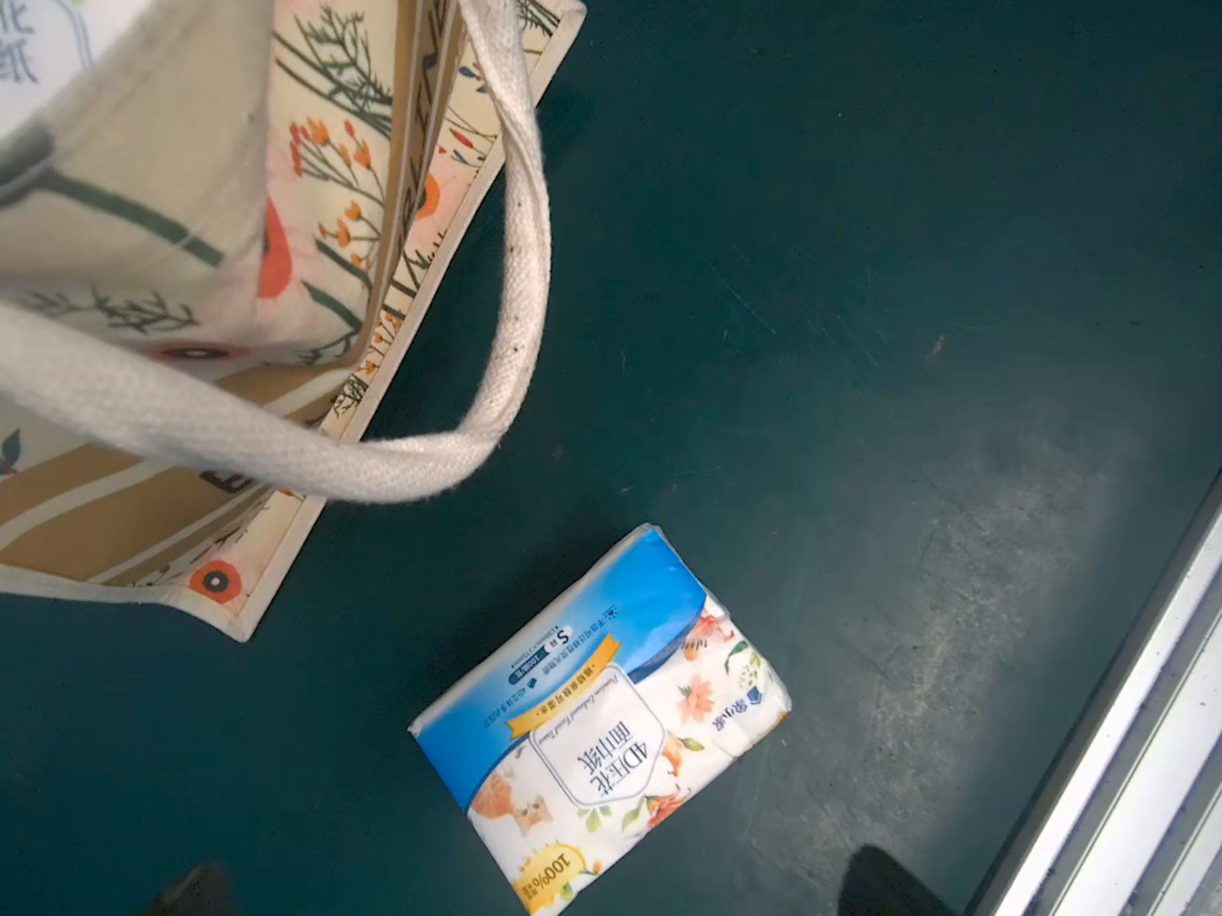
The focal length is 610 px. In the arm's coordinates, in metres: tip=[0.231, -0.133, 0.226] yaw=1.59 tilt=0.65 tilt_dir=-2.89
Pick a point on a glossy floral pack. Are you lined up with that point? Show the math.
Glossy floral pack: pixel (624, 699)
Spot straight below the gripper: (600, 701)
Error right in the picture ~ 0.009 m
Error up in the picture ~ 0.000 m
Picture right, in the arm's axes = (cos(yaw), sin(yaw)) = (cos(1.59), sin(1.59)) = (-0.019, 1.000)
Picture up, in the arm's axes = (-sin(yaw), cos(yaw)) = (-1.000, -0.019)
Move = error right * picture right + error up * picture up = 0.009 * (-0.019, 1.000) + 0.000 * (-1.000, -0.019) = (0.000, 0.009) m
Target = tip + move = (0.231, -0.133) + (0.000, 0.009) = (0.231, -0.124) m
Distance to move = sqrt(0.000**2 + 0.009**2) = 0.009 m
Lined up (within 0.02 m)? 0.009 < 0.02, so yes
